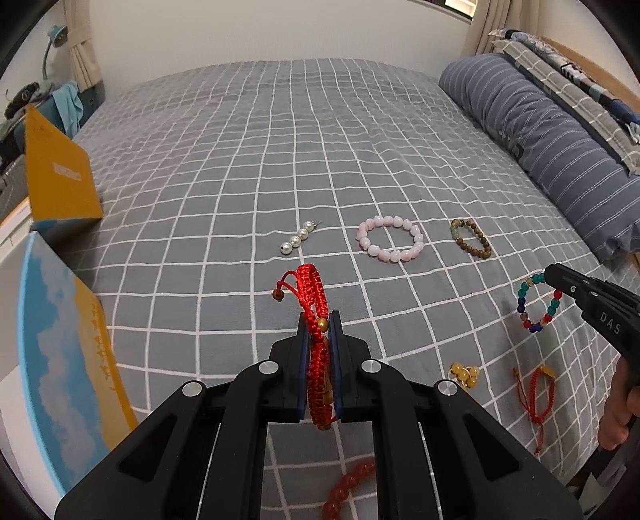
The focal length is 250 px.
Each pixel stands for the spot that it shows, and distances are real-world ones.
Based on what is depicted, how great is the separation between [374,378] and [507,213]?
1.362ft

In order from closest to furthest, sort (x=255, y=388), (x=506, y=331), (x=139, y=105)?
(x=255, y=388)
(x=506, y=331)
(x=139, y=105)

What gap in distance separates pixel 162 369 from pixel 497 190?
0.569m

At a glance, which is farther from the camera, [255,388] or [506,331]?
[506,331]

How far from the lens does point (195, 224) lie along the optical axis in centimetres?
26.1

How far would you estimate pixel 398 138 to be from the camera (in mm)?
456

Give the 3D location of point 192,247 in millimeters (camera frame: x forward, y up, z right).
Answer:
(240, 17, -136)

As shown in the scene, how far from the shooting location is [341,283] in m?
0.223

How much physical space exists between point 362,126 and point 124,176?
1.637 ft

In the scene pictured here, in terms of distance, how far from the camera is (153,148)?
399mm

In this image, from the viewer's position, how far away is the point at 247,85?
0.596m

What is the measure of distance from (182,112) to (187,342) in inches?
25.61

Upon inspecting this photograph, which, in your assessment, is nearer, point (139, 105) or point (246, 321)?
point (246, 321)

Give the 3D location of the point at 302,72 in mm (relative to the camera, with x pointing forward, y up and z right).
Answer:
(656, 651, -56)

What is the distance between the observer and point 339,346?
0.088 meters

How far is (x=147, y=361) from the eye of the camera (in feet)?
0.526

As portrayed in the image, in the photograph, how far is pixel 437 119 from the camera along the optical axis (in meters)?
0.574
